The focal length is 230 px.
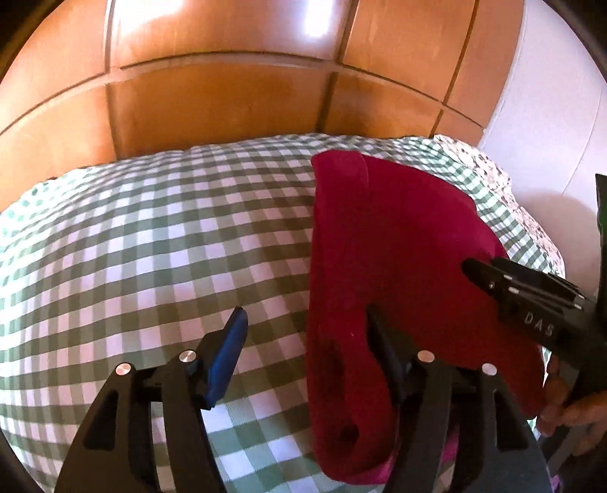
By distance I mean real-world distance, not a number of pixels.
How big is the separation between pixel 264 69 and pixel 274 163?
0.644ft

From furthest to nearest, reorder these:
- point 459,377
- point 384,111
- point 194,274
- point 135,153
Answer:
1. point 384,111
2. point 135,153
3. point 194,274
4. point 459,377

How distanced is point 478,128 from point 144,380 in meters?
1.064

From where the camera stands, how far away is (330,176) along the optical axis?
183 millimetres

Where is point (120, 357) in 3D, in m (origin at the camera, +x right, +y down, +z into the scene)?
(-0.109, 0.060, 0.100)

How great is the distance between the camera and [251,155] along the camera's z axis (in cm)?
27.5

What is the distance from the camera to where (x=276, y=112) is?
368 millimetres

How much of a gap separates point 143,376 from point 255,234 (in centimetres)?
13.9

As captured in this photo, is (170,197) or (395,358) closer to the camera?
(395,358)

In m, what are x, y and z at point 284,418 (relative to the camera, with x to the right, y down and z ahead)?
(-0.009, 0.085, 0.102)

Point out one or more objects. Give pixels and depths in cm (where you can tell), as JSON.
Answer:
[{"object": "white wall", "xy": [550, 114]}, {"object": "folded dark red garment", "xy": [383, 266]}, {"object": "wooden panelled headboard", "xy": [213, 102], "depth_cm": 30.4}]

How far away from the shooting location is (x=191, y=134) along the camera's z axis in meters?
0.329

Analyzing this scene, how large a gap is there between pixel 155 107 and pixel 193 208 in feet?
0.791

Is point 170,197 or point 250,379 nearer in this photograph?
point 250,379

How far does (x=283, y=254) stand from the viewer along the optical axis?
0.585ft

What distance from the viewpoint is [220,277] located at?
0.153 metres

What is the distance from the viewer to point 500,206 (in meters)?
0.363

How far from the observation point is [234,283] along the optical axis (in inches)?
5.99
